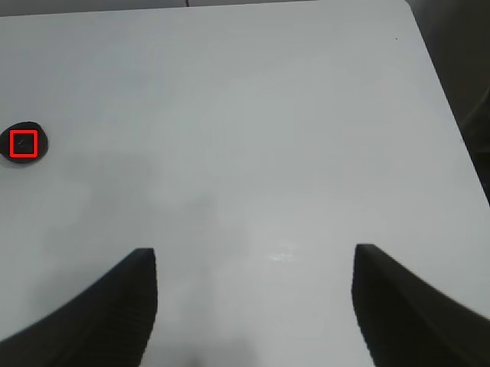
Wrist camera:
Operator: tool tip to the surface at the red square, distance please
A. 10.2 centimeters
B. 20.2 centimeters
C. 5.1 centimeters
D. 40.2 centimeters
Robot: D
